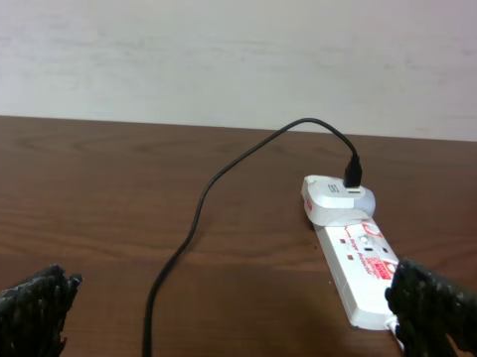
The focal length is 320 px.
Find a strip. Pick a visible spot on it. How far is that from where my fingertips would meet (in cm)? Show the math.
Where the fingertips would meet: at (220, 295), depth ≈ 9.5 cm
Strip: at (359, 259), depth ≈ 30.5 cm
Ahead = object depth − fingertip depth = 30.5 − 9.5 = 21.0 cm
Right of the fingertips ≈ 13.1 cm
Down from the fingertips ≈ 4.4 cm
Distance = √(ahead² + right² + down²) = √(21.0² + 13.1² + 4.4²) = 25.1 cm
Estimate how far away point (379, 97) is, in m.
0.590
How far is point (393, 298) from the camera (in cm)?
8.8
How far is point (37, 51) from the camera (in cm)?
56.3
